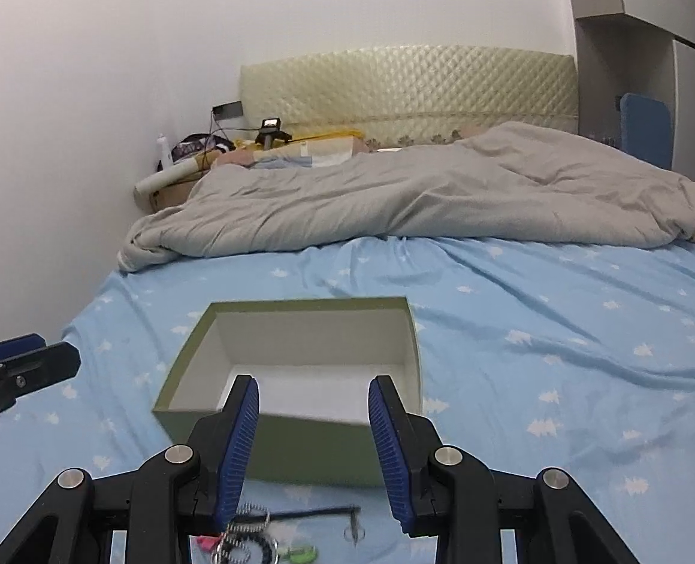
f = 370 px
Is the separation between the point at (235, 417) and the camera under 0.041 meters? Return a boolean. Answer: False
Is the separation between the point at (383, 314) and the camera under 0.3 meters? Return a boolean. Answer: False
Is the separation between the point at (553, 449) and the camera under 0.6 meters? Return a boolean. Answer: True
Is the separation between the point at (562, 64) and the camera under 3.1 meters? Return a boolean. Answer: True
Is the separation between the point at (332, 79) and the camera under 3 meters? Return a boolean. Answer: True
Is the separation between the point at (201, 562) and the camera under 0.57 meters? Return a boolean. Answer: True
